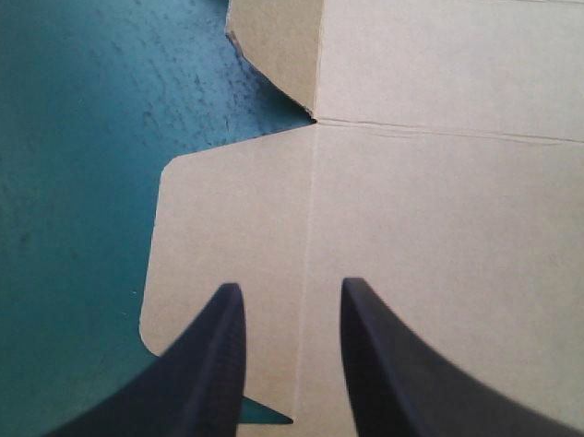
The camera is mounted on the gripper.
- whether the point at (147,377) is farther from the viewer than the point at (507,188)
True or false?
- false
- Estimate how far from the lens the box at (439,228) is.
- 29.0 centimeters
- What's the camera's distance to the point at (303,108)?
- 29.2 centimeters
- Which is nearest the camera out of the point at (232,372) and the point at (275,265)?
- the point at (232,372)
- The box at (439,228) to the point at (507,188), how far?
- 5.1 centimeters
